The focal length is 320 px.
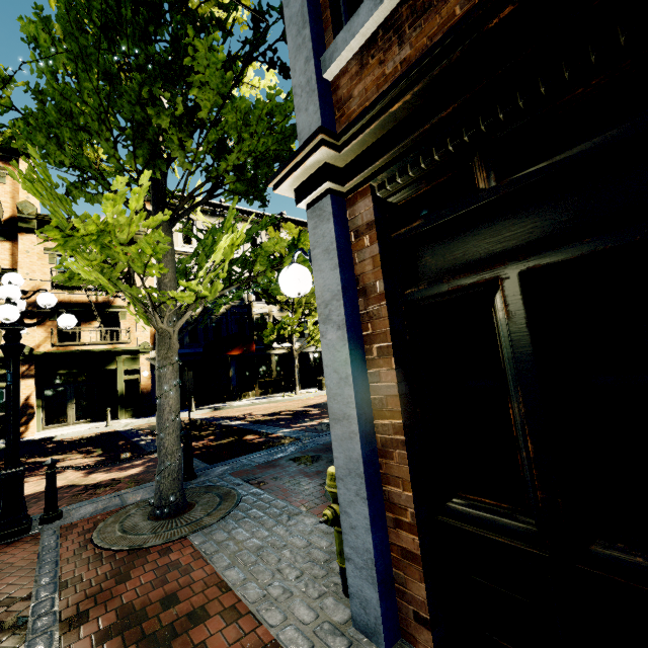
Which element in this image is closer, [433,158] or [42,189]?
[433,158]

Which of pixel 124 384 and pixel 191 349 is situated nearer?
pixel 124 384

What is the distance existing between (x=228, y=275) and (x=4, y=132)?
12.5ft

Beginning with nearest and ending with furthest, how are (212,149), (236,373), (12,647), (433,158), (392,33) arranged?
1. (433,158)
2. (392,33)
3. (12,647)
4. (212,149)
5. (236,373)

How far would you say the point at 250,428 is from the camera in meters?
11.4

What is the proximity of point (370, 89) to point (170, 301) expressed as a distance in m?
2.84

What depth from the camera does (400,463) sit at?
2.12m

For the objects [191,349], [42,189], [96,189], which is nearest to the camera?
[42,189]

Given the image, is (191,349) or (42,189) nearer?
(42,189)

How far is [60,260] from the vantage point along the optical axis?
2.86 m

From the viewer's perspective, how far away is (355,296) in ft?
7.85

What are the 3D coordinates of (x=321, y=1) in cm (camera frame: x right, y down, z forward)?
(-2, -268, 270)

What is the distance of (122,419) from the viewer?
57.7 ft

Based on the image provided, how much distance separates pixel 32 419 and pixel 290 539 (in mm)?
18017

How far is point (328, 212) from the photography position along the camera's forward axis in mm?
2412

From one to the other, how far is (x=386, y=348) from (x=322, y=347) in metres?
0.52

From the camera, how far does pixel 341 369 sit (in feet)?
7.60

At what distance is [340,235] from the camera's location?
7.87ft

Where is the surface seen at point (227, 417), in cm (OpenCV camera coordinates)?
(-451, 437, 1512)

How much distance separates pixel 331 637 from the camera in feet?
7.19

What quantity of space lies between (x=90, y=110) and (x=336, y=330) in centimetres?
446

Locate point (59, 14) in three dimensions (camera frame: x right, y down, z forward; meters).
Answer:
(-3.39, -3.96, 4.15)

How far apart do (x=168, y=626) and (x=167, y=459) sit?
2341mm
